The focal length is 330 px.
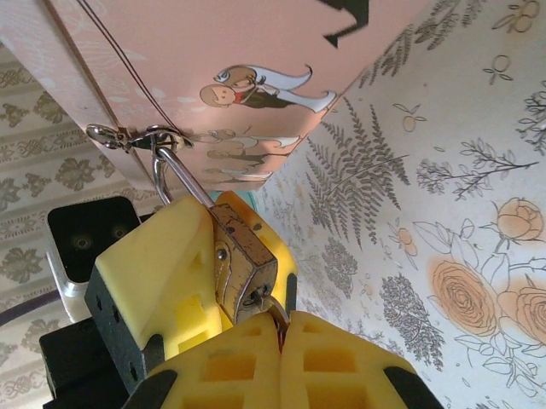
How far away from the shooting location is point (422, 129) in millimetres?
156

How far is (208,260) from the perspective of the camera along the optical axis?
95mm

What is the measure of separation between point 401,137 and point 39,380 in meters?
0.761

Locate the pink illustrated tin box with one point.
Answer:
[213,35]

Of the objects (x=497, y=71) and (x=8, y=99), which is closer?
(x=497, y=71)

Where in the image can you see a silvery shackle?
(186, 177)

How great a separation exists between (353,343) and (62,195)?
72.4 cm

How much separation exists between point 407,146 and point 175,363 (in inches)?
5.84

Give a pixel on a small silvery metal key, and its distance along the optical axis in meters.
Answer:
(275, 308), 0.091 meters

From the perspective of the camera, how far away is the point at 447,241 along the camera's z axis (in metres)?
0.163

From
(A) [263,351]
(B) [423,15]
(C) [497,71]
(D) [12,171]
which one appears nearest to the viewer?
(A) [263,351]

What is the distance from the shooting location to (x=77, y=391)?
120 millimetres

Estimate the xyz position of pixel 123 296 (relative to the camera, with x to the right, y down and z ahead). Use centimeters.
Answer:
(-4.3, 2.6, 9.3)

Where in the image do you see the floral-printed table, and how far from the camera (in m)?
(444, 213), 0.159 m

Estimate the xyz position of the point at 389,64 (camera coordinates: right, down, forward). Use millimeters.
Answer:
(56, -69, 163)

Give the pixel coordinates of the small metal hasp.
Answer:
(127, 137)

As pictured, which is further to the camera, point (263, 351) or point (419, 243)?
point (419, 243)

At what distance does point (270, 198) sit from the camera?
1.481 ft

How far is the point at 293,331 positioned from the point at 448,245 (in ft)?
0.389

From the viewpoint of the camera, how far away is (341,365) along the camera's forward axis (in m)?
0.072

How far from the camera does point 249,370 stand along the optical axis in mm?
72

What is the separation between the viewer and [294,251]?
0.418 metres
